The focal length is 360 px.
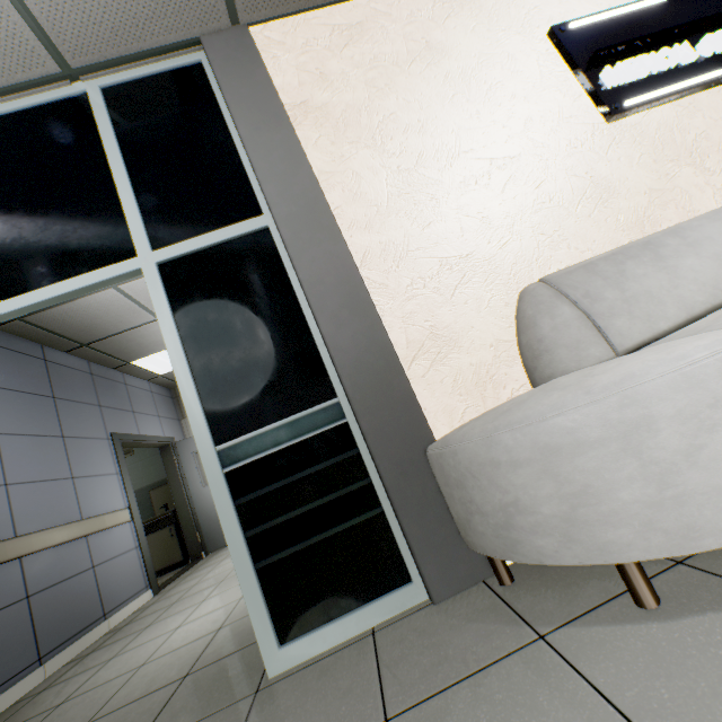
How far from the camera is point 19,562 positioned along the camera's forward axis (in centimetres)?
309

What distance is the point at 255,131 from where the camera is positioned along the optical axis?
79.5 inches

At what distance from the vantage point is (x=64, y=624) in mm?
3268

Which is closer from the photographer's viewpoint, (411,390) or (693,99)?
(411,390)

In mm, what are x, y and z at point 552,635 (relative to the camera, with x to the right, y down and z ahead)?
(556, 799, 1050)

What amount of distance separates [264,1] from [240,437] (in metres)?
2.52

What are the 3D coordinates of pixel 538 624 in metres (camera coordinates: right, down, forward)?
(0.55, 0.82, 1.12)

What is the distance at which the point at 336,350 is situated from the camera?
174 cm

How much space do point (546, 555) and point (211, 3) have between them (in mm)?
3130

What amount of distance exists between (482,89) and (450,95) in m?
0.20

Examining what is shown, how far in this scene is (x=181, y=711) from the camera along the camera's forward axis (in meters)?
1.52

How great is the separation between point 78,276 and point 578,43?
322 centimetres

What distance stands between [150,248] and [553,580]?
2363 mm

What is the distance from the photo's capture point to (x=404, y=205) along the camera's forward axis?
198 cm

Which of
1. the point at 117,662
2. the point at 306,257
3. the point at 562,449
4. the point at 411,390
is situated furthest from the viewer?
the point at 117,662

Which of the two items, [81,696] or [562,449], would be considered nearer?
[562,449]

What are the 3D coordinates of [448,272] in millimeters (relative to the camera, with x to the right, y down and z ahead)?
(458, -464, 1891)

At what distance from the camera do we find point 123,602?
13.3ft

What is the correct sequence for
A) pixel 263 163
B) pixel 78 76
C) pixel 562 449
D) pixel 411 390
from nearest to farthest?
1. pixel 562 449
2. pixel 411 390
3. pixel 263 163
4. pixel 78 76

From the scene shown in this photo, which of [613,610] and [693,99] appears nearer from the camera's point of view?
[613,610]

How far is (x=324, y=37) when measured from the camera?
7.36 ft

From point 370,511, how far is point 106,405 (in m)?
5.09

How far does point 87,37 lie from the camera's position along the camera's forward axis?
197cm
